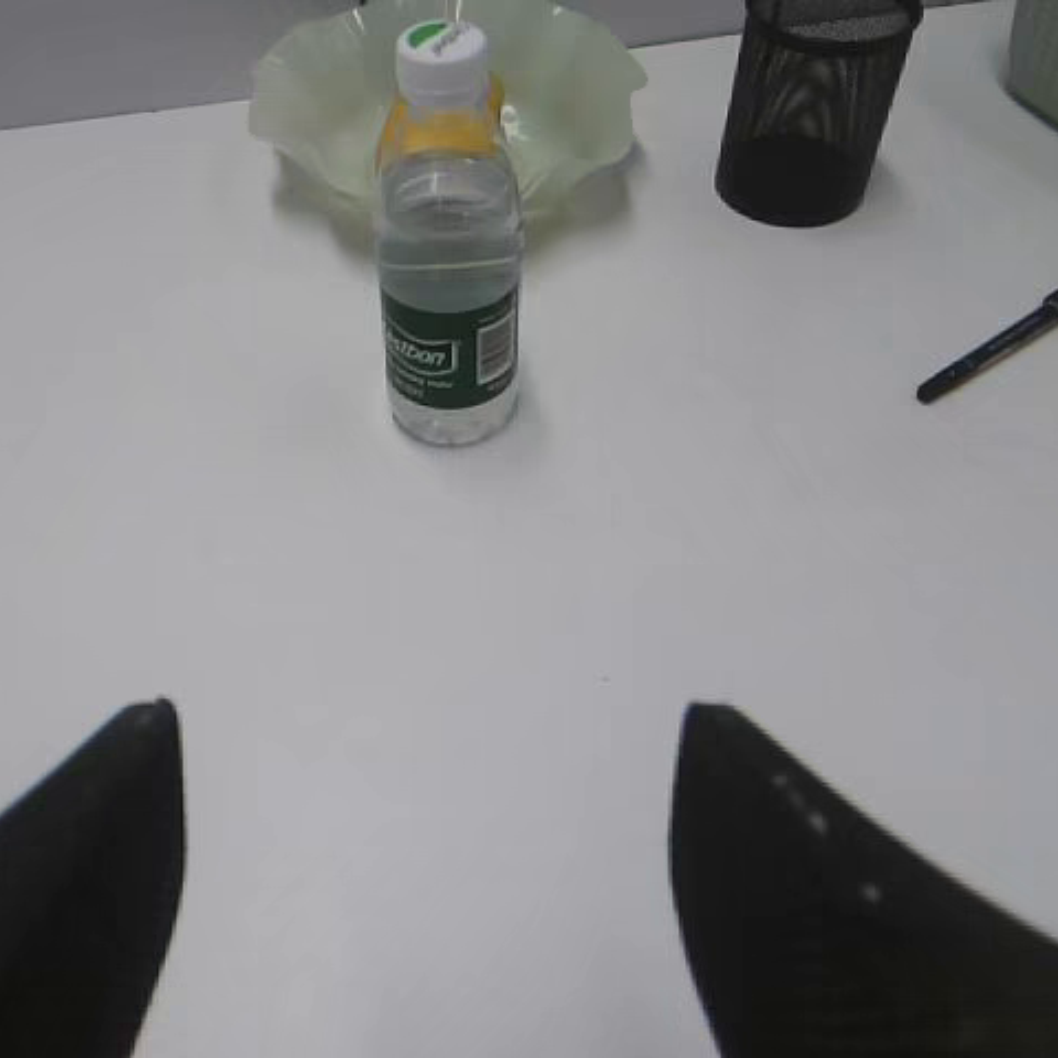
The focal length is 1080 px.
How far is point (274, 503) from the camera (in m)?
0.464
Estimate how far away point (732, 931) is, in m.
0.100
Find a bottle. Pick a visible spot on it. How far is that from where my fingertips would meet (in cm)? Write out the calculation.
Where the fingertips would meet: pixel (419, 778), depth ≈ 12.0 cm
Bottle: pixel (448, 265), depth ≈ 40.8 cm
Ahead = object depth - fingertip depth = 40.8 - 12.0 = 28.8 cm
Right of the fingertips ≈ 1.6 cm
Down from the fingertips ≈ -11.7 cm
Total distance = √(ahead² + right² + down²) = √(28.8² + 1.6² + (-11.7)²) = 31.1 cm
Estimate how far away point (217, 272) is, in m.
0.572
